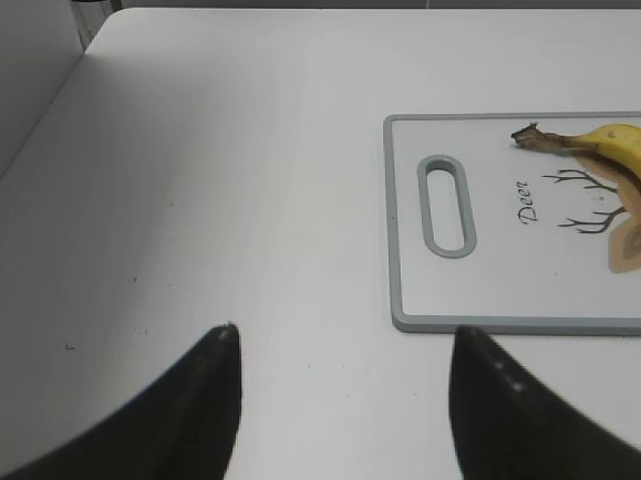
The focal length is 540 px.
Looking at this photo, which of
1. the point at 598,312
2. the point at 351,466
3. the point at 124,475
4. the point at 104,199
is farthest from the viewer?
the point at 104,199

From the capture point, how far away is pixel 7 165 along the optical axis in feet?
1.65

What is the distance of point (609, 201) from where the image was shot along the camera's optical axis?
0.43 metres

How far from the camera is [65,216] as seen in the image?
462mm

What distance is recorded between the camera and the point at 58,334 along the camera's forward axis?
0.39 m

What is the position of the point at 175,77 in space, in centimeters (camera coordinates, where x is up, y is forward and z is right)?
(17.2, 57.7, -15.3)

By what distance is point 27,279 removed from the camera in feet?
1.39

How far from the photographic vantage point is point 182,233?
0.44 metres

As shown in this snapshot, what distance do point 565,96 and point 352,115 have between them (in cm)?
20.9

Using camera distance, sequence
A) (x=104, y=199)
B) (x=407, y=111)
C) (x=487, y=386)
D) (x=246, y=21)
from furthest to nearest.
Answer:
1. (x=246, y=21)
2. (x=407, y=111)
3. (x=104, y=199)
4. (x=487, y=386)

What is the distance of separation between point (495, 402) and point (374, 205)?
14.37 inches

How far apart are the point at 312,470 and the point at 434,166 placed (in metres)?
0.27

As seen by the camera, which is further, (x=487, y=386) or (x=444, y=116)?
(x=444, y=116)

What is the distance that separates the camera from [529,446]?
76 mm

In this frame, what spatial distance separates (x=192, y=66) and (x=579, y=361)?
0.47m

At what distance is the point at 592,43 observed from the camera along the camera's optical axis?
1.893ft

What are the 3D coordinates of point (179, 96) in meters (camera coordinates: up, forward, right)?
(0.147, 0.557, -0.144)

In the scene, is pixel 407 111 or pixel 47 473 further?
pixel 407 111

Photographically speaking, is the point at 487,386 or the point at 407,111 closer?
the point at 487,386

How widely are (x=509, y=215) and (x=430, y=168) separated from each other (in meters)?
0.08

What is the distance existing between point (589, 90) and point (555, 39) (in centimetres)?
9.2

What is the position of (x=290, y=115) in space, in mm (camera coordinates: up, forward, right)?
(122, 529, -29)

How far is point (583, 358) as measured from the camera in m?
0.36
